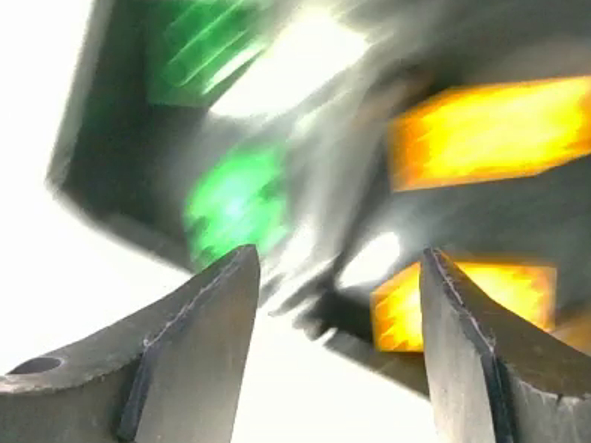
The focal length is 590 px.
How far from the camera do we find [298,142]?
0.266 m

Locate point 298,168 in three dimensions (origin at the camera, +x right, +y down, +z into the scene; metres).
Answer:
(0.002, -0.024, 0.269)

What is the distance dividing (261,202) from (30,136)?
15.6 centimetres

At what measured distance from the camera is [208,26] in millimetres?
250

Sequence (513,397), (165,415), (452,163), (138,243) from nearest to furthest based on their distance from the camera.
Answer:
(513,397), (165,415), (452,163), (138,243)

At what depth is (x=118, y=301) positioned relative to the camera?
358 millimetres

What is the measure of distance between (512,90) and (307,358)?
0.589 ft

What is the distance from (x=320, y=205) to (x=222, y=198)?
4.9 centimetres

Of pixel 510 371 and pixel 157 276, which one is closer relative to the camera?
pixel 510 371

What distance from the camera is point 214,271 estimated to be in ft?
0.420

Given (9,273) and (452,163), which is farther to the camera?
(9,273)

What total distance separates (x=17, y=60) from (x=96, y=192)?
11.9cm

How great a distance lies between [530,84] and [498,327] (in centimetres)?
16.2

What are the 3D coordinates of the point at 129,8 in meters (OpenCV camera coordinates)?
(-0.064, -0.083, 0.231)

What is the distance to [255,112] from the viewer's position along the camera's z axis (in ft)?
0.885

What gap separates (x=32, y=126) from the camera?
0.345 metres

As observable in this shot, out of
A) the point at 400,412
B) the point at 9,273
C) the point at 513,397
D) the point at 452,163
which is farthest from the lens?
the point at 9,273

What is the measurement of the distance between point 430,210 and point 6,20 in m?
0.251

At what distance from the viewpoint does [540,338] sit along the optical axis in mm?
87

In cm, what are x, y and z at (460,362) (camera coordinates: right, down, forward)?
(2.5, 2.1, 8.8)

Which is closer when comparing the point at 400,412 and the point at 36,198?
the point at 400,412

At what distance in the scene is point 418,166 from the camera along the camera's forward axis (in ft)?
0.824

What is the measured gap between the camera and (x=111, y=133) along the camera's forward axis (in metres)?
0.260
